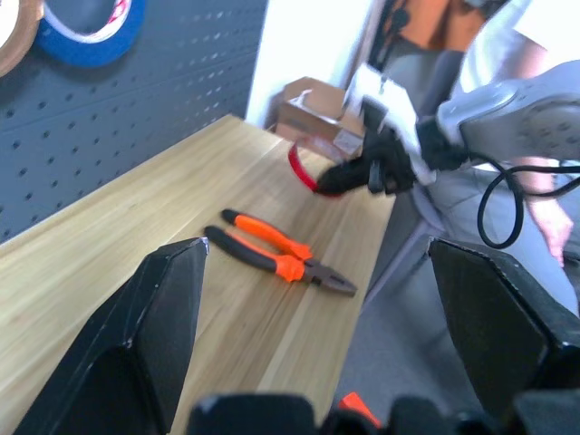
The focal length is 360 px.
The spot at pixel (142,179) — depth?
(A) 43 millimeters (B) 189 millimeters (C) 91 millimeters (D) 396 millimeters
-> (D)
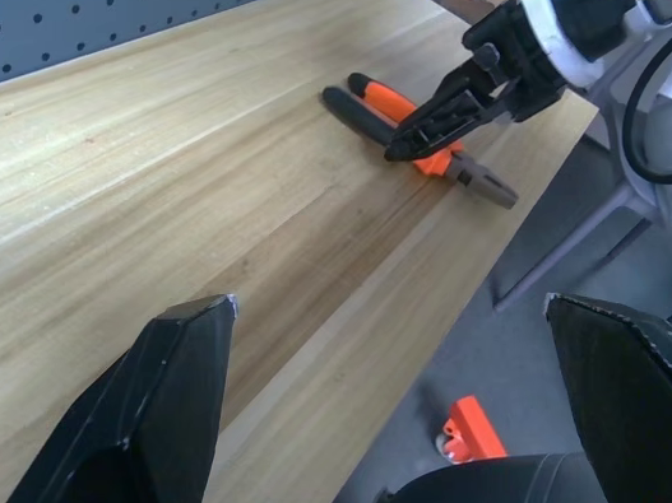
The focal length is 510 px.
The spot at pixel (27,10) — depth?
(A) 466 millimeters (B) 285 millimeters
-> (B)
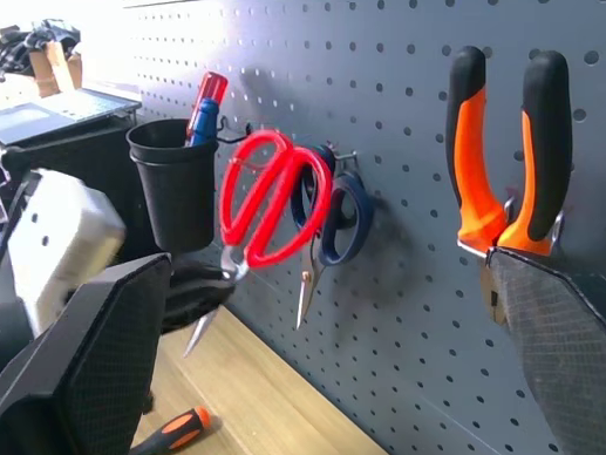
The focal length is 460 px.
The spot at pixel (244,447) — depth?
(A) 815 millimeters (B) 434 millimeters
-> (B)
